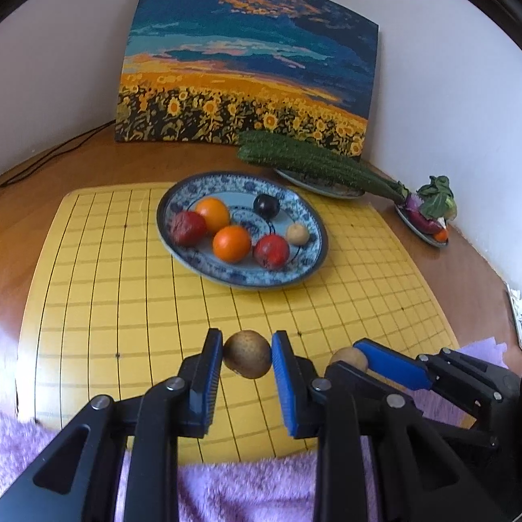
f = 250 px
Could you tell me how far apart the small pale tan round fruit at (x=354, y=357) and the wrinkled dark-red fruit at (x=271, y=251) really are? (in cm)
10.9 centimetres
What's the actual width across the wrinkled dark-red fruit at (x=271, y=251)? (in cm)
2.9 centimetres
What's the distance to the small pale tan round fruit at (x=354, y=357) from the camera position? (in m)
0.129 metres
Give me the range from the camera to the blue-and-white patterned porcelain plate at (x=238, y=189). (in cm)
29.1 centimetres
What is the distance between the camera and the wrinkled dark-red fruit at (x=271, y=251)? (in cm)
20.3 centimetres
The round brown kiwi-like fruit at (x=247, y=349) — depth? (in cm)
11.8 centimetres
